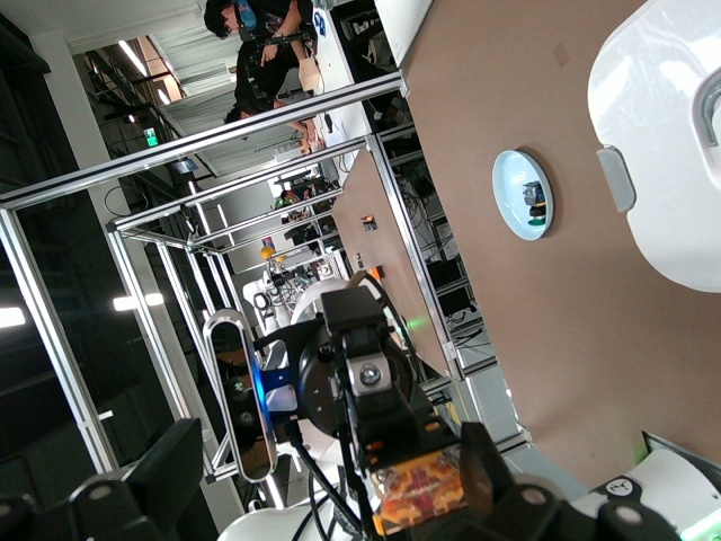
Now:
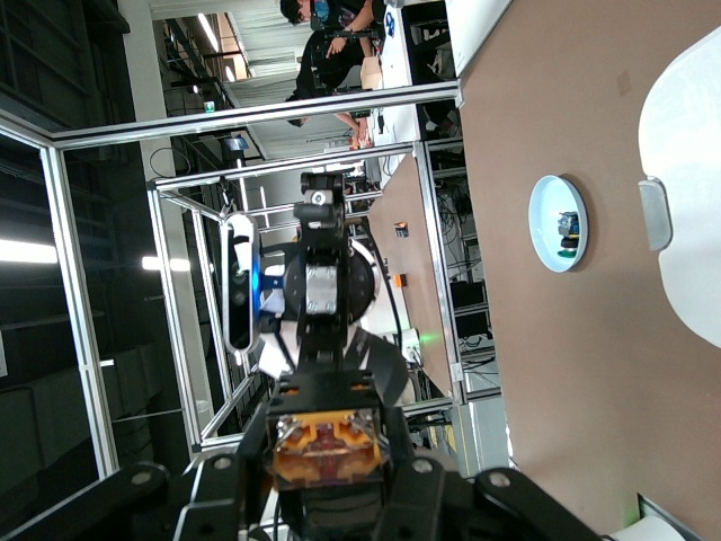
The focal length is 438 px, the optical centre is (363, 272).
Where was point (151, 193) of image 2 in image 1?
[112, 234]
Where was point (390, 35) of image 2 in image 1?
[322, 34]
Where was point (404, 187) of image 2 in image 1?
[365, 182]
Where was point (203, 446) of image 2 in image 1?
[216, 476]
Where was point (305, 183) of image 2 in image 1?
moved
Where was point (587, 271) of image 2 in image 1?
[558, 234]
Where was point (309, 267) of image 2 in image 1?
moved
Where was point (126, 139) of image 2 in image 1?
[75, 188]
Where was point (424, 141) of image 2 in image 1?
[375, 133]
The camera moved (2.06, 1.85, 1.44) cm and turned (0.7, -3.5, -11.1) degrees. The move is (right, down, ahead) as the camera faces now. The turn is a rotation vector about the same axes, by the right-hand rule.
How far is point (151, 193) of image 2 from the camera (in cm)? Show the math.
In image 1: (112, 234)
Lens distortion: small
Without the rotation = (112, 234) rotated by (-0.7, 3.5, 11.1) degrees = (158, 197)
Shift in x = 158 - 151 = 7 px, too small to triangulate
Depth ~ 193.8 cm
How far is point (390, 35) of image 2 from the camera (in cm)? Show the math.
In image 1: (322, 34)
Lens distortion: small
Without the rotation = (322, 34) rotated by (-0.7, 3.5, 11.1) degrees = (395, 40)
Shift in x = 395 - 390 = 5 px, too small to triangulate
Depth ~ 215.8 cm
